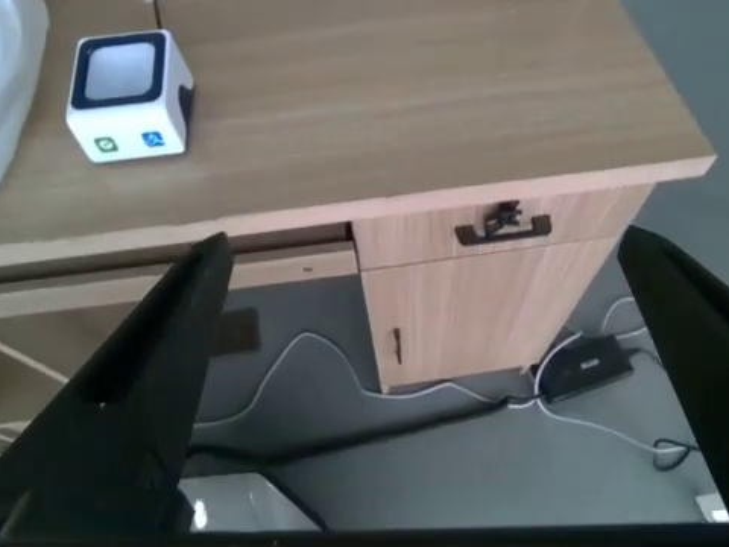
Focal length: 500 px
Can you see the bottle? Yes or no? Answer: no
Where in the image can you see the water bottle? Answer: The camera can't see the water bottle from here.
Using depth, how far is pixel column 362, row 87 from pixel column 635, row 152? Report lengths in inches. Reply in plain English. Answer: About 11.7 in.
